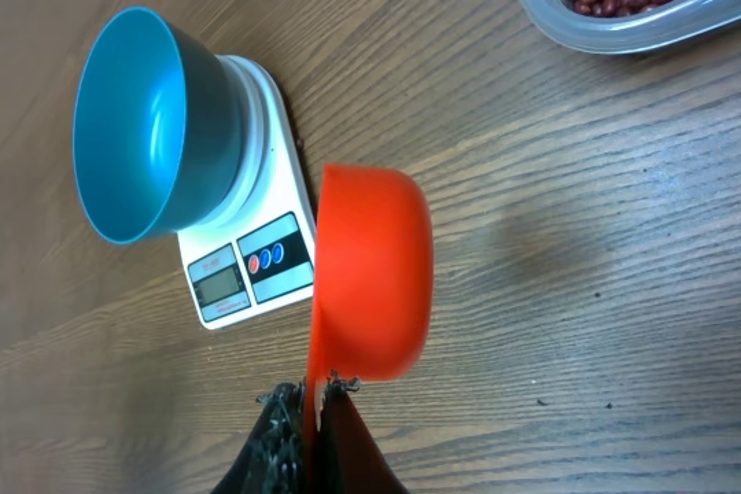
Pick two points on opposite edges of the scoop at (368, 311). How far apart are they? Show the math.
Real span ≈ 2.8 cm
Edges: (313, 308), (428, 316)
Apparent span = √((428 - 313)² + (316 - 308)²) = 115 px
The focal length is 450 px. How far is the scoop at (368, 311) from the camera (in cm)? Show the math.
Distance = focal length × real span / apparent span = 450 × 2.8 / 115 = 11.0 cm
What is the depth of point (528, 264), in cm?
24.2
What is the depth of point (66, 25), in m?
0.58
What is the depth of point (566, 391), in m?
0.23
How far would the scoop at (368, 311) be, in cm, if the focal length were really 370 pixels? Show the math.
Distance = focal length × real span / apparent span = 370 × 2.8 / 115 = 9.0 cm
